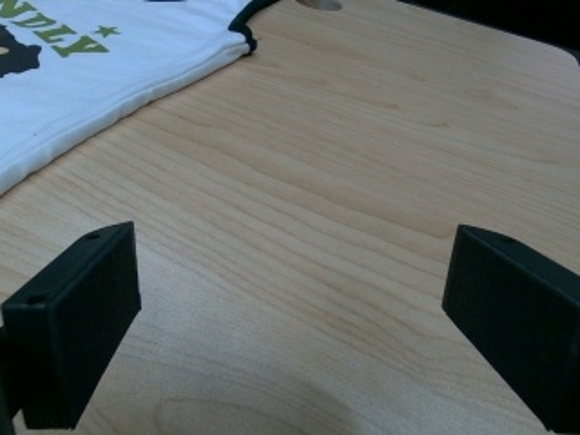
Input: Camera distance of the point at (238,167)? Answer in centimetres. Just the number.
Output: 18.6
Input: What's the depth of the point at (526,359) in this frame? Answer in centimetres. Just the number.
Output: 7.8
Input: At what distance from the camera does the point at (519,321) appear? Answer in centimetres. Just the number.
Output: 7.9
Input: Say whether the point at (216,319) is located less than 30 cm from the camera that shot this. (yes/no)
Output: Yes
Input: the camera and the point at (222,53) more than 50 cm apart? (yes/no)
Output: No
